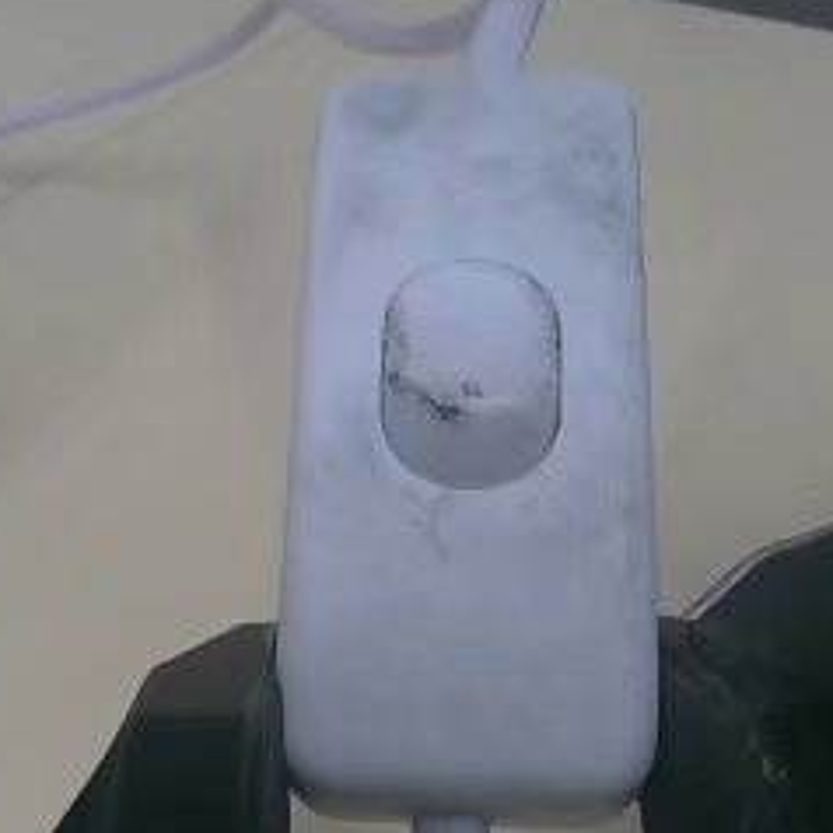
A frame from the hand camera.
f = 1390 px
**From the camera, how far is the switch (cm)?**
About 8.7 cm from the camera.

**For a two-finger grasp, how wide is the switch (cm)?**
Maybe 1.1 cm.

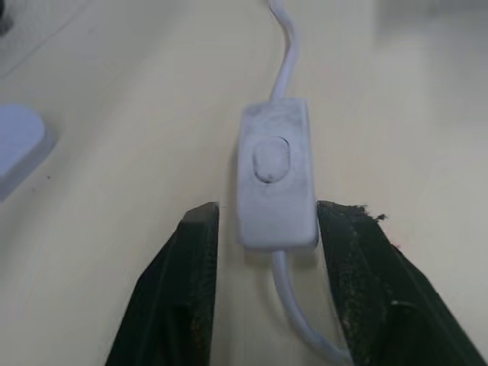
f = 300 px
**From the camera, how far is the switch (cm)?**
About 9.7 cm from the camera.

